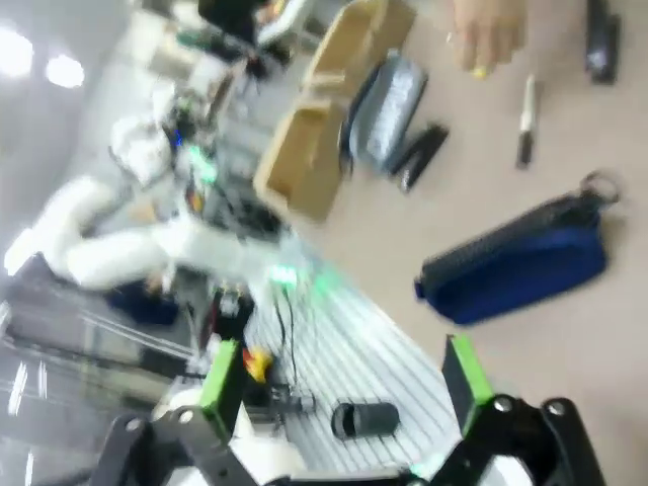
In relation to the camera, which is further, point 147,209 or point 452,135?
point 147,209

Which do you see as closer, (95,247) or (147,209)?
(95,247)

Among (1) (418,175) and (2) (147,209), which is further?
(2) (147,209)

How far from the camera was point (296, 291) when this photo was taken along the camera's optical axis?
3.348 feet

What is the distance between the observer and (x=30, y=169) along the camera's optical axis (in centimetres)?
304.1

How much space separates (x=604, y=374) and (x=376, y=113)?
521 mm

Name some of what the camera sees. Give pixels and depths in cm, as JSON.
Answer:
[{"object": "navy pouch", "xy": [516, 265], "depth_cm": 31.9}]

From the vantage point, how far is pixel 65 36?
2529 millimetres

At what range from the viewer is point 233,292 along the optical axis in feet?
7.859

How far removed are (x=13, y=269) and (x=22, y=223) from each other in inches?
22.27

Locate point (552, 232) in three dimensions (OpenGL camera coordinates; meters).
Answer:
(0.191, 0.014, -0.264)

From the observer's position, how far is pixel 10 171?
251.5 centimetres

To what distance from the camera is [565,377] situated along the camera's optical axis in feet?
0.950

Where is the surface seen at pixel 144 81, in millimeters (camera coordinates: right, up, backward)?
(-2664, 2484, -4570)

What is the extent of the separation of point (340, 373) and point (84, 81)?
16.307 ft

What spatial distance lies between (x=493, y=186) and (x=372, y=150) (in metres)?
0.241

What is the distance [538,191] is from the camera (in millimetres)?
370

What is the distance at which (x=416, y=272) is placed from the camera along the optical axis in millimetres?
501
